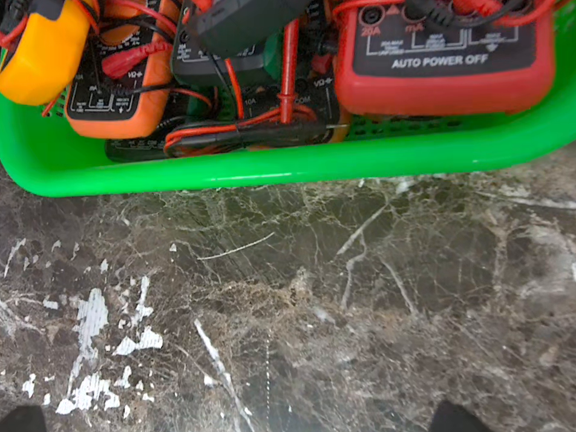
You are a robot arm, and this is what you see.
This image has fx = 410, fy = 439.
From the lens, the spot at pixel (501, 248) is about 26.7 centimetres away.
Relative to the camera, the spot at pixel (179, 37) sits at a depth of 25.6 centimetres.
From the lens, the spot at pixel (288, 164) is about 20.5 centimetres away.
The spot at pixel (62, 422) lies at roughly 33.4 centimetres from the camera.
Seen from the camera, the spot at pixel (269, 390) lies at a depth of 29.2 centimetres.
